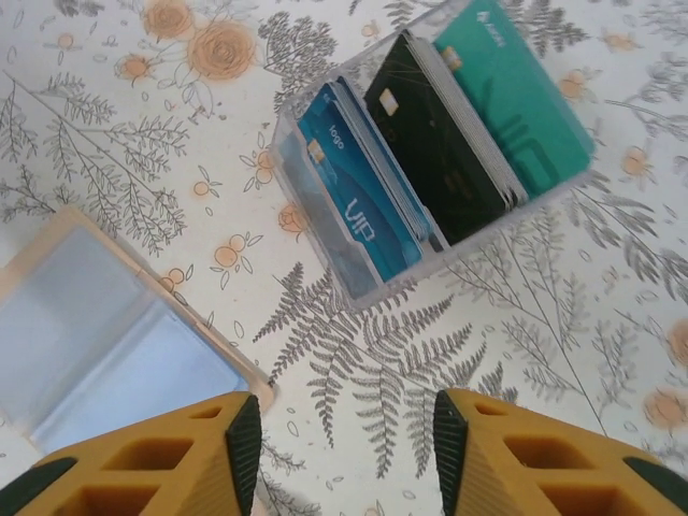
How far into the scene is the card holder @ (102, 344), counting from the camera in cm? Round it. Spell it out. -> twenty-three centimetres
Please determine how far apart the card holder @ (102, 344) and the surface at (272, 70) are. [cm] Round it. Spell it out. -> nineteen centimetres
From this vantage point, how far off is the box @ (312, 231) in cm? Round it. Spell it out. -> twenty-three centimetres
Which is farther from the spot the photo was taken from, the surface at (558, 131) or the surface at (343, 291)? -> the surface at (343, 291)
